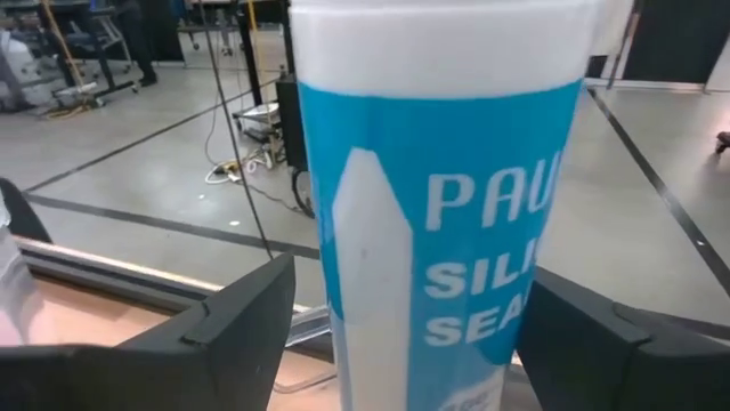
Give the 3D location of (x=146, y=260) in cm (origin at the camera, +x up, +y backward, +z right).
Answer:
(-23.9, -164.0, -96.0)

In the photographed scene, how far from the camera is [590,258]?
1.621 meters

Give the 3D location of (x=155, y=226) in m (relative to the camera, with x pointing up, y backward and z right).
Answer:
(-0.097, -1.864, -1.043)

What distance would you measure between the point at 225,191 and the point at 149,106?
212.9 centimetres

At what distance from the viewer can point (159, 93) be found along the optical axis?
398.5 centimetres

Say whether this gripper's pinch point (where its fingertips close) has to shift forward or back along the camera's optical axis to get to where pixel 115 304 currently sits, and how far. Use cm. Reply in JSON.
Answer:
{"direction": "forward", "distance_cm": 18.5}

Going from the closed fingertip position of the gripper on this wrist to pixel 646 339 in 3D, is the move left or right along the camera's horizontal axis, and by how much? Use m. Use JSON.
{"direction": "right", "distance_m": 0.036}

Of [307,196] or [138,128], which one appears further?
[138,128]

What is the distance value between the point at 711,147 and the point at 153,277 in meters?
3.417

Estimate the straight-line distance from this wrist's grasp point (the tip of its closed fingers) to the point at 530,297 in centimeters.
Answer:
3.7

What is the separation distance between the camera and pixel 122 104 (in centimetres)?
366.1

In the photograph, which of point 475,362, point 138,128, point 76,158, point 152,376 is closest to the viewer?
point 152,376

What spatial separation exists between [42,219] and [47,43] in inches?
95.59

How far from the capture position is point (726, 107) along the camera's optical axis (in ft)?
10.356

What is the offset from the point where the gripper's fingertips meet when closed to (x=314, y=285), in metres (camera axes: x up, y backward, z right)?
(-0.299, -1.387, -0.201)

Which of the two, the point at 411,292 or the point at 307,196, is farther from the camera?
the point at 307,196

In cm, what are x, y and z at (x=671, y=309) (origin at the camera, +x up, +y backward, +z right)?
(-38.1, -136.0, 115.3)

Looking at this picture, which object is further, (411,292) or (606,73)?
(606,73)

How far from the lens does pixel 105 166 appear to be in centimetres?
248.1

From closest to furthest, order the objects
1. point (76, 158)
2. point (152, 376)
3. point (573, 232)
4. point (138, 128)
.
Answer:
point (152, 376) < point (573, 232) < point (76, 158) < point (138, 128)

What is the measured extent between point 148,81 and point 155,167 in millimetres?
2427

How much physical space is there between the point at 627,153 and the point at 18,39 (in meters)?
5.066

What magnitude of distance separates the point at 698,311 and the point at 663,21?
3495 millimetres

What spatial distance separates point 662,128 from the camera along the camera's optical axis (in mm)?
2841

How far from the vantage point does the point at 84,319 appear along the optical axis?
28.4 centimetres

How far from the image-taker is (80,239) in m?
1.789

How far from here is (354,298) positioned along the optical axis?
0.069 metres
